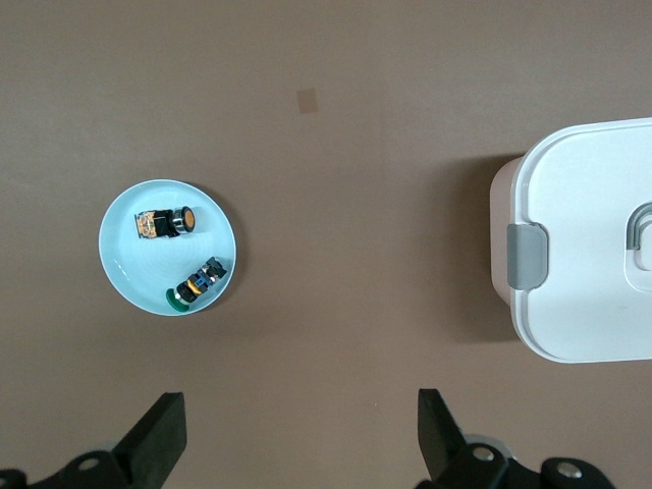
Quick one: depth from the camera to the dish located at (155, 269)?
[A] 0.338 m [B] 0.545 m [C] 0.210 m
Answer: B
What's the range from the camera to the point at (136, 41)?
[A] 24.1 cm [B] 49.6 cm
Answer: B
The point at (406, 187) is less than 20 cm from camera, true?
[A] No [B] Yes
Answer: A
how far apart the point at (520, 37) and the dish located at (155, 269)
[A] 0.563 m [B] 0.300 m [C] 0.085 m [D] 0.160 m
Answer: A
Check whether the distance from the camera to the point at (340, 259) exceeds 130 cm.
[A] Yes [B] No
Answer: B
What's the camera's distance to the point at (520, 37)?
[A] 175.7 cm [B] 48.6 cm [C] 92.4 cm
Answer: B
